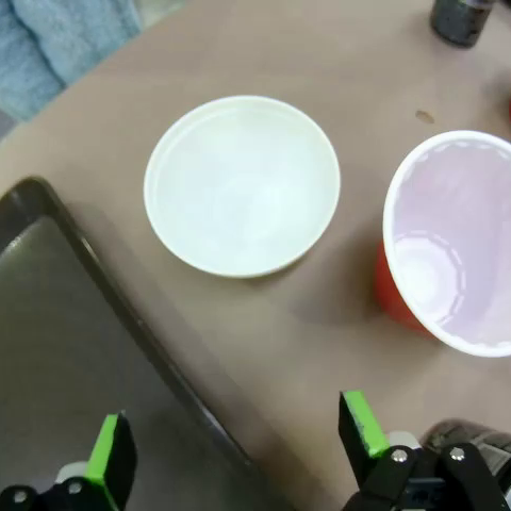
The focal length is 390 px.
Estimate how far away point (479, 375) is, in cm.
22.9
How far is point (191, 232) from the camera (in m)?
0.24
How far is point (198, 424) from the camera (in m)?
0.22
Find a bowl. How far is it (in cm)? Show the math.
Position in the image: (241, 184)
Opposite edges: (157, 144), (326, 228)
Span in pixels = sqrt((326 - 157)^2 + (228 - 144)^2) = 189 px
True span: about 11.8 cm
Depth = focal length * true span / span in pixels = 390 * 11.8 / 189 = 24.3 cm
